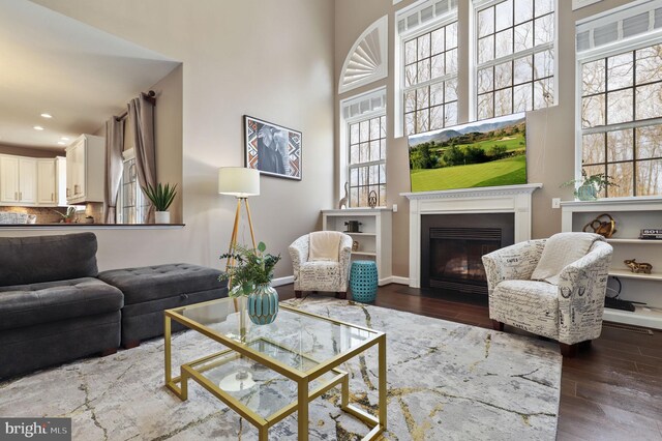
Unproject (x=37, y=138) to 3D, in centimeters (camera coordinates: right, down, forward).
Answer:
(-581, -163, 596)

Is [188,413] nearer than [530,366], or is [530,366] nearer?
[188,413]

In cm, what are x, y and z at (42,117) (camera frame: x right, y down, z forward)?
(-480, -172, 502)

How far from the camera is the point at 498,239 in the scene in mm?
3750

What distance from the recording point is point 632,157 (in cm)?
312

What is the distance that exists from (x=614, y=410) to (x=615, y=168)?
108 inches

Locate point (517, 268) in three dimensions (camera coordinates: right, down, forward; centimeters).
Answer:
(172, 44, 278)

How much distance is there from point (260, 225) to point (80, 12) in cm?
280

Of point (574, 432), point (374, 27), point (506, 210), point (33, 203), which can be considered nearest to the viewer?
point (574, 432)

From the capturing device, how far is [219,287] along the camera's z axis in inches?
114

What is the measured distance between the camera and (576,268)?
209 cm

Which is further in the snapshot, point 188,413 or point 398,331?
point 398,331

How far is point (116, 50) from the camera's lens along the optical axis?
3.21 metres

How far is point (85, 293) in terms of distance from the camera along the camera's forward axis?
2082mm

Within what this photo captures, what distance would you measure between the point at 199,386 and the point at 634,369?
2782 millimetres

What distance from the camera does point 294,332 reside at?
166 cm

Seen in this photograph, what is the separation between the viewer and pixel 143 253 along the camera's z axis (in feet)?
10.5

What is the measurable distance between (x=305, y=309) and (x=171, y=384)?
171 centimetres

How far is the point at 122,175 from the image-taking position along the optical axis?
496 cm

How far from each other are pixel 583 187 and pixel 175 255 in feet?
14.5

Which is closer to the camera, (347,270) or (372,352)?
(372,352)

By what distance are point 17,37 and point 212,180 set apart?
222cm

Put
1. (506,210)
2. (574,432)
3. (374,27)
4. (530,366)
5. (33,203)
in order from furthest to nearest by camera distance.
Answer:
(33,203) → (374,27) → (506,210) → (530,366) → (574,432)
